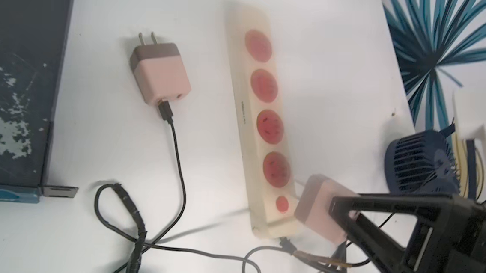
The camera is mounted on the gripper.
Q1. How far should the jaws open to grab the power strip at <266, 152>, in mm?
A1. roughly 49 mm

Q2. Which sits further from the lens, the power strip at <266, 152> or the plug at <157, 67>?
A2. Farther: the power strip

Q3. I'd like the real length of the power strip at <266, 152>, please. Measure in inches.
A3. Best guess, 9.7 in.

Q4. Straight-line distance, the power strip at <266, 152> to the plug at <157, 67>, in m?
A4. Roughly 0.130 m in a straight line.

